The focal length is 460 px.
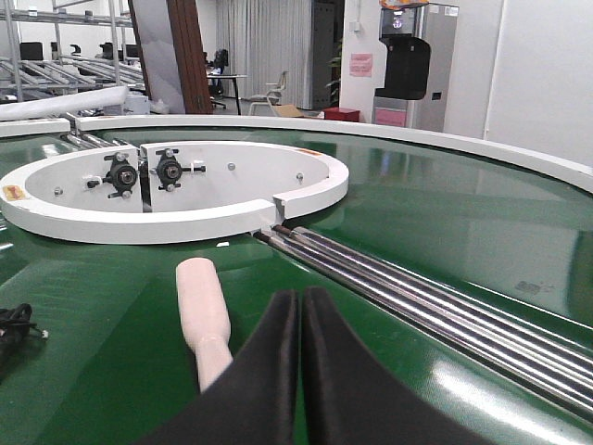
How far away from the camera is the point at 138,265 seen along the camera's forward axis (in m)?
0.575

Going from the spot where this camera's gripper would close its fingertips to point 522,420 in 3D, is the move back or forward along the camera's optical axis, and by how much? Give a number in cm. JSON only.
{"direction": "forward", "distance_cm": 22.9}

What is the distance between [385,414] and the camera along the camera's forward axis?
6.5 centimetres

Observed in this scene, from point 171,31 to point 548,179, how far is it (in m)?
1.566

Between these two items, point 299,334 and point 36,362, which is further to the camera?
point 36,362

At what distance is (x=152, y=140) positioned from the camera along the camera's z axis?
1.428 meters

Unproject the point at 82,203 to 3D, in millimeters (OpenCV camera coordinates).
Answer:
(-453, -6, 968)

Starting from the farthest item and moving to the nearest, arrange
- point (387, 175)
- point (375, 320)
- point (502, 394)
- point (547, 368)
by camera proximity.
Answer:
point (387, 175)
point (375, 320)
point (547, 368)
point (502, 394)

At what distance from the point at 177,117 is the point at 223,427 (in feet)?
5.651

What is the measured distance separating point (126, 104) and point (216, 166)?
38.77 inches

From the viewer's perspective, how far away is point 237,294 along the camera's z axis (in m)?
0.517

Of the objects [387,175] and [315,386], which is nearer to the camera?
[315,386]

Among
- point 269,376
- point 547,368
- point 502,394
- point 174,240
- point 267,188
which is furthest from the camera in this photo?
point 267,188

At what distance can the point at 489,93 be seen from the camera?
131.87 inches

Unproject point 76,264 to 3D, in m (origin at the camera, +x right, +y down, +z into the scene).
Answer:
(-0.275, 0.073, 0.572)

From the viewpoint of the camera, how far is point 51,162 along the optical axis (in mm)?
914

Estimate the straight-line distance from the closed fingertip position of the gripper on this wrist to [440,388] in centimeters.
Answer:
31.0

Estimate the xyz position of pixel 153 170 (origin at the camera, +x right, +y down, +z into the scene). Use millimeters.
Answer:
(-350, -87, 1112)

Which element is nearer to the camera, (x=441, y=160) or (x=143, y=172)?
(x=143, y=172)

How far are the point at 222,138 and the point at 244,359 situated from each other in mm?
1456

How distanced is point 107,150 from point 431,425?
1080mm

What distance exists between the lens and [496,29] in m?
3.226

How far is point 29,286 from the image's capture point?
0.521 meters

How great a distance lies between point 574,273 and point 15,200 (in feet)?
2.571

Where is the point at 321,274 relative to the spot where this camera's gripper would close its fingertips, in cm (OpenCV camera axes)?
(2.9, 5.6, 45.2)

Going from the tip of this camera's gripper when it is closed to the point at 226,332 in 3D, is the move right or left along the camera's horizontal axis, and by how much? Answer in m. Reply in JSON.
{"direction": "left", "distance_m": 0.054}

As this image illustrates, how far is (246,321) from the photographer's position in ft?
1.533
